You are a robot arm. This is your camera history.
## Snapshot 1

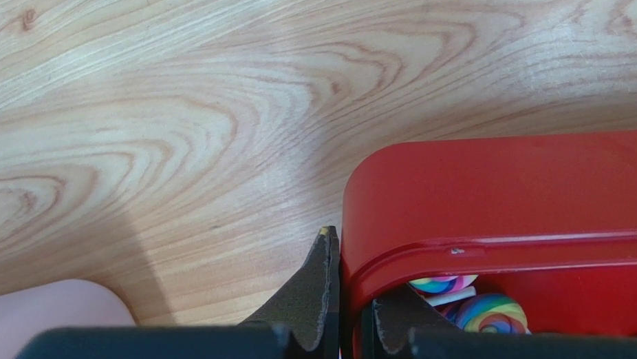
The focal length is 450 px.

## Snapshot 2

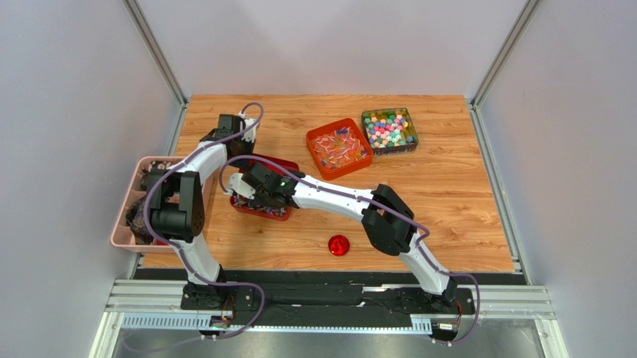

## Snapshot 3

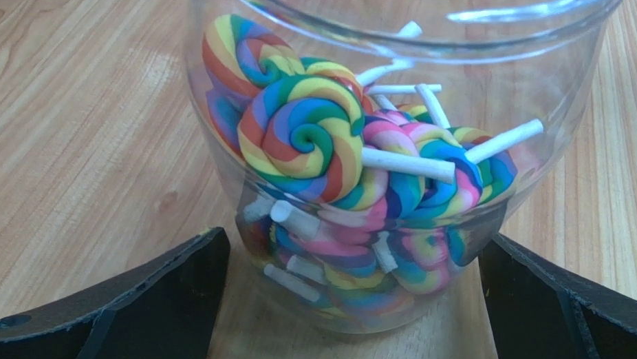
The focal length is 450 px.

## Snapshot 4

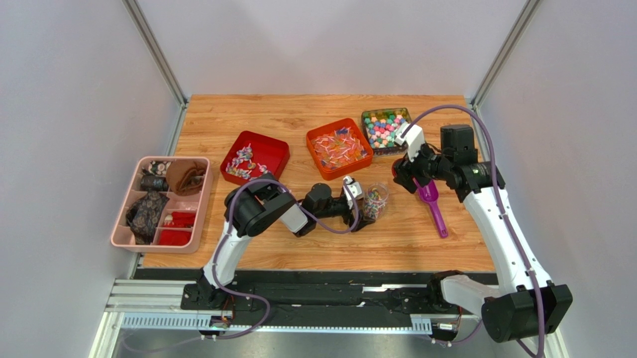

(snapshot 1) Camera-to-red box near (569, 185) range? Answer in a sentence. The depth at the red box near (569, 185) is 105 millimetres.
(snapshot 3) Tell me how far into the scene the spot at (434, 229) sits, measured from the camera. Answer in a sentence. The z-distance from the camera to the spot at (434, 229) is 93 millimetres.
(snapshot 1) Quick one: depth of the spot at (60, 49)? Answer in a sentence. The camera is separated from the spot at (60, 49) by 190 millimetres.
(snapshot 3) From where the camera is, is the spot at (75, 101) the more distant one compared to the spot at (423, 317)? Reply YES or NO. YES.
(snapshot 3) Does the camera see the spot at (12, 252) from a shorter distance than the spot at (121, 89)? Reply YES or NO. YES.
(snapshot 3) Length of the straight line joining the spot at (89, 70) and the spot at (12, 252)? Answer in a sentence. The spot at (12, 252) lies at a distance from the spot at (89, 70) of about 83 millimetres.
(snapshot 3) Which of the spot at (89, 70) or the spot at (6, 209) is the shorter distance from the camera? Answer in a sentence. The nearer to the camera, of the spot at (89, 70) and the spot at (6, 209), is the spot at (6, 209).
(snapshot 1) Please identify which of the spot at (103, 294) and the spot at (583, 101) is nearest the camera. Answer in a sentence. For the spot at (103, 294) versus the spot at (583, 101), closer to the camera is the spot at (583, 101).
